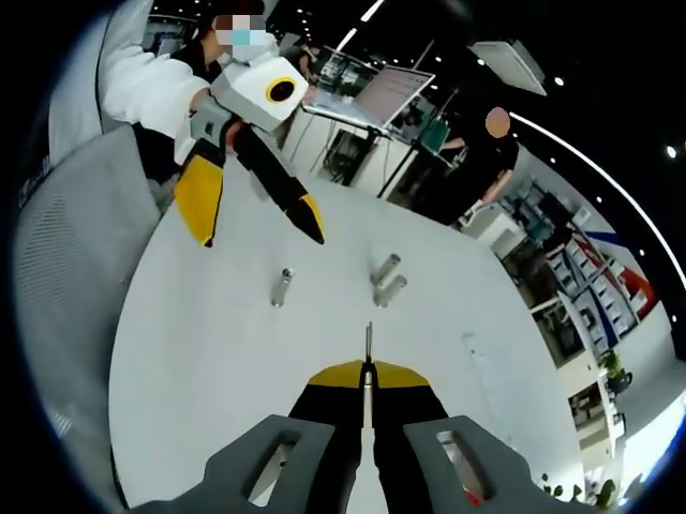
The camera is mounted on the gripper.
1. the depth at the spot at pixel 253,303 (inches)? No need to be exact. Just the number.
10
2. what depth is the spot at pixel 342,104 at
(in inches) No need to be exact. Just the number.
28
3. Which one is less deep in the scene, the spot at pixel 534,311 or the spot at pixel 413,262?
spot at pixel 413,262
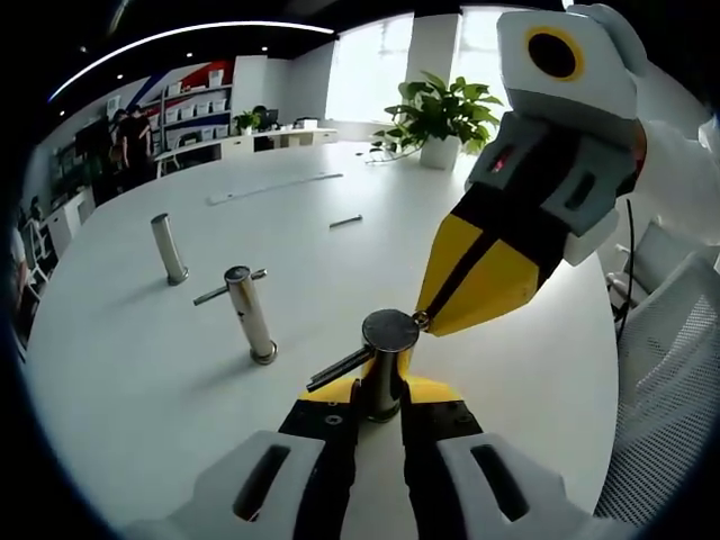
4. the depth at the spot at pixel 222,416 (inches)? No need to be exact. Just the number.
4
5. what depth is the loose cotter pin located at 344,222 at
(in inches) No need to be exact. Just the number.
12
6. Which one is less deep in the scene, the spot at pixel 290,195 or the spot at pixel 356,123?
spot at pixel 290,195
